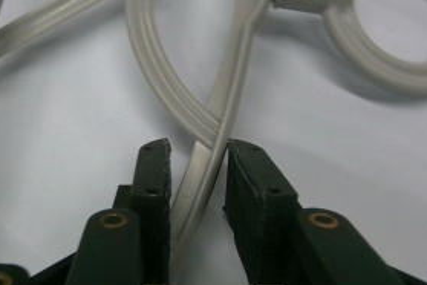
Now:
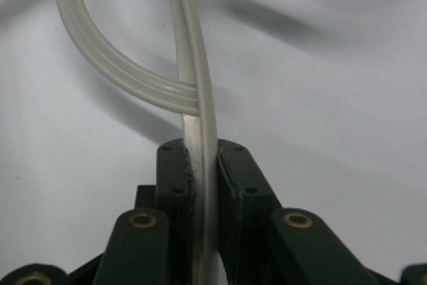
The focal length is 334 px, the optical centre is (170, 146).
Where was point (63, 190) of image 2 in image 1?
hidden
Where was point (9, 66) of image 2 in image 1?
[81, 88]
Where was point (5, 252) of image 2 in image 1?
out of view
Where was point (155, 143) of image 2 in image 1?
hidden
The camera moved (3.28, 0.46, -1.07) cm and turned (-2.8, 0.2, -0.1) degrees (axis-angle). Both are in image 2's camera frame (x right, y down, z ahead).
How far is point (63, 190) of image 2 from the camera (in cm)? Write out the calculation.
Match in image 1: hidden, so can't triangulate
Estimated depth ~ 12.5 cm
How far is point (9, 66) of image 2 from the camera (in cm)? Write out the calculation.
Match in image 1: (81, 88)
Lens distortion: small
Corrected for the turn = (81, 88) rotated by (2.8, -0.2, 0.1) degrees = (79, 71)
Shift in x = 79 - 9 = 70 px
Pixels from centre = 79 - 170 = -91 px
Depth = (focal length * move right - pixels from centre * move ahead) / shift = (334 * 3.28 - (-91) * (-1.07)) / 70 = (1095.52 - 97.37) / 70 = 998.15 / 70 = 14.3 cm
